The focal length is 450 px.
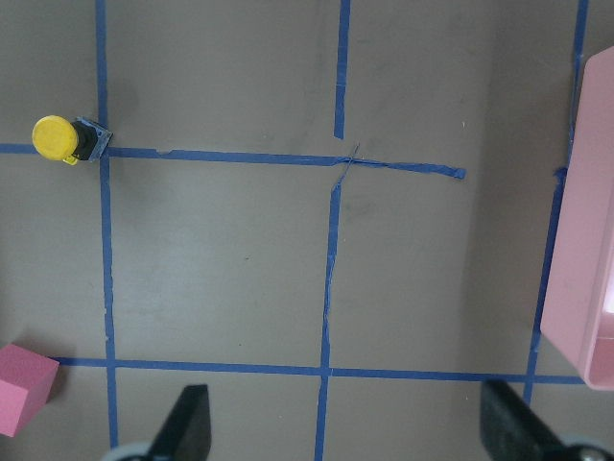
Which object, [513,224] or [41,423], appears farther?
[41,423]

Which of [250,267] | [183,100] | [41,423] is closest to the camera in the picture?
[183,100]

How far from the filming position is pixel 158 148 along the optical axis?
0.463 metres

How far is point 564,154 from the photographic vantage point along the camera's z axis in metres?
0.464

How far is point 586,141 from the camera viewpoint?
43.3 cm

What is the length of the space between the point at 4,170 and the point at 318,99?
1.110 ft

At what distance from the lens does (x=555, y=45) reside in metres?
0.445

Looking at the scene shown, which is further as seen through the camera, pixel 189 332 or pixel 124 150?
pixel 189 332

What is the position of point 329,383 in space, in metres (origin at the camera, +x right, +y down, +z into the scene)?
(0.024, 0.173, 0.510)

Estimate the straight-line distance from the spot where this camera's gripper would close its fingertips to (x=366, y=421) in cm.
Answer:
39.7

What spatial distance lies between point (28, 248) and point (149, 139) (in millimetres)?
180

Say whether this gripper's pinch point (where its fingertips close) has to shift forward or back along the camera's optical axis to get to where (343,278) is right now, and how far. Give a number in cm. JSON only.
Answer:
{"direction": "forward", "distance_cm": 32.8}

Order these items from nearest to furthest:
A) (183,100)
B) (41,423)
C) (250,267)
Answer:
(183,100), (250,267), (41,423)

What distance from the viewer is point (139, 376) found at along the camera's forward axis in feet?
1.667

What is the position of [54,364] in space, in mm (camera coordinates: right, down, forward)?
(-284, 148, 497)

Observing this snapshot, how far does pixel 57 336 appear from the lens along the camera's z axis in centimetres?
49.9

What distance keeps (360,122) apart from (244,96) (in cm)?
12.1

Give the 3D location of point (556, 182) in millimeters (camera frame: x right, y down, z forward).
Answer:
(263, -52, 470)

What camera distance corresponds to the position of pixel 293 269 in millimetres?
486

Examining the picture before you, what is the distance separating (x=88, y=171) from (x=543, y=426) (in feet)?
1.545

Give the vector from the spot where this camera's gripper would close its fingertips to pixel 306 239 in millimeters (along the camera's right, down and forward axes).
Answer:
(-14, -50, 320)

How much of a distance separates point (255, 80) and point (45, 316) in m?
0.347

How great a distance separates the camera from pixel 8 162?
0.465 meters

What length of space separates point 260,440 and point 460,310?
27.6 cm

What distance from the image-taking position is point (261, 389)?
51.1 centimetres

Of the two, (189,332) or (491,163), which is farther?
(189,332)

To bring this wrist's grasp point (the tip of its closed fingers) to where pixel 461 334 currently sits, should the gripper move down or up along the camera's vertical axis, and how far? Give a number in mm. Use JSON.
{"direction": "down", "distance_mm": 57}
